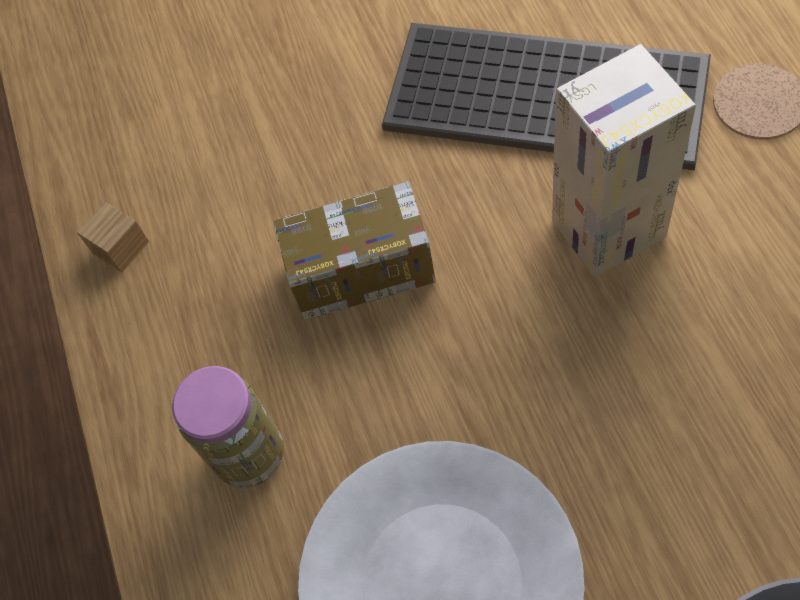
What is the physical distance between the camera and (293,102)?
1.067m

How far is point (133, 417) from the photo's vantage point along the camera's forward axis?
0.929 meters

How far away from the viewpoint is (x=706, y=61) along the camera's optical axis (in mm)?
1015

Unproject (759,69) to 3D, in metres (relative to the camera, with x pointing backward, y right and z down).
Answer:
(-1.016, 0.348, -0.223)

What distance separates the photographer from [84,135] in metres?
1.079

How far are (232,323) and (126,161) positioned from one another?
0.225 m

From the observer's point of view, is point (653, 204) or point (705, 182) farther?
point (705, 182)

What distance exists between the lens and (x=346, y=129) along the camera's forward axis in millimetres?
1044

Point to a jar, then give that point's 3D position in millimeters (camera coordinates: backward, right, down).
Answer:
(228, 426), at (-780, -128, 94)

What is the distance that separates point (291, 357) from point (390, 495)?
6.34 inches

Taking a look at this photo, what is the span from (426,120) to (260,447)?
14.68 inches

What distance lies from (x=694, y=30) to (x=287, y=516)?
0.621 m

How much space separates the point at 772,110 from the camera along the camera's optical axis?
993 millimetres

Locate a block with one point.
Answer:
(113, 237)

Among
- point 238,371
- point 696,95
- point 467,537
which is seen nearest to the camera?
point 467,537

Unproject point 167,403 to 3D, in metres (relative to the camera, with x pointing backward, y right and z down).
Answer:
(-0.931, -0.207, 0.092)

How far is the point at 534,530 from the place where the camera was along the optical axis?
831mm

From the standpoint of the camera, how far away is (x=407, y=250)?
89.2 cm

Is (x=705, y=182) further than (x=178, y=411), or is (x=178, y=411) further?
(x=705, y=182)
